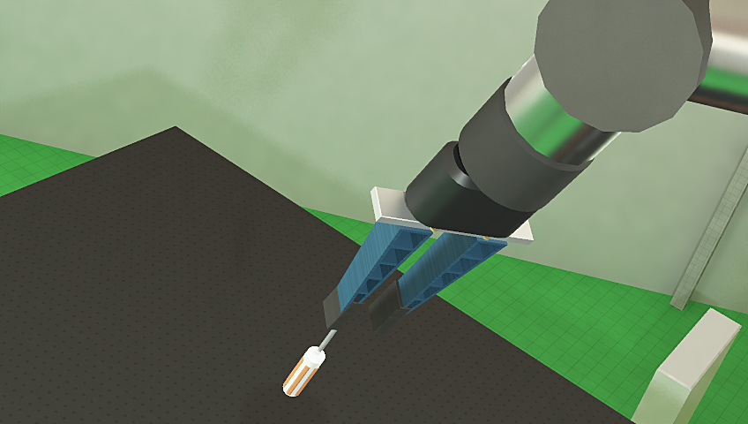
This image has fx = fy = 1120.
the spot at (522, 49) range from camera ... 9 feet.
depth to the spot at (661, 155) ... 10 feet.
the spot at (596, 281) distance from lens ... 10 feet.
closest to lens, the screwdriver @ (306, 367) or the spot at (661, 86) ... The spot at (661, 86).
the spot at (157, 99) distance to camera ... 10 feet.
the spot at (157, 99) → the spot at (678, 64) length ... 9 feet.
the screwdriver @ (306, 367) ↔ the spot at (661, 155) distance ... 8 feet.
